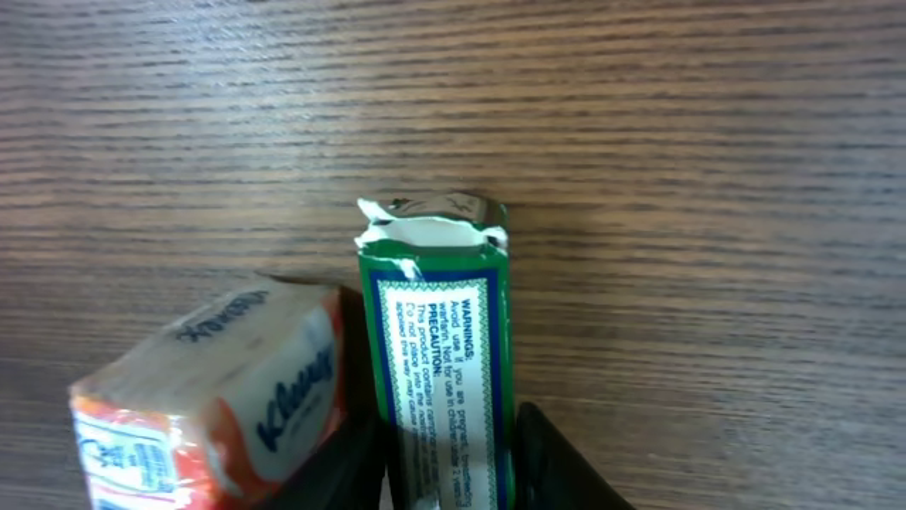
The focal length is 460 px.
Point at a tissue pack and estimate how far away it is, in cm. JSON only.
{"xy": [213, 390], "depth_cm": 6.9}
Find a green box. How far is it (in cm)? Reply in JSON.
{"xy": [431, 340], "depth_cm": 7.7}
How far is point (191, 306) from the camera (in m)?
0.12
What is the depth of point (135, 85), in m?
0.11
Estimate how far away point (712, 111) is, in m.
0.09
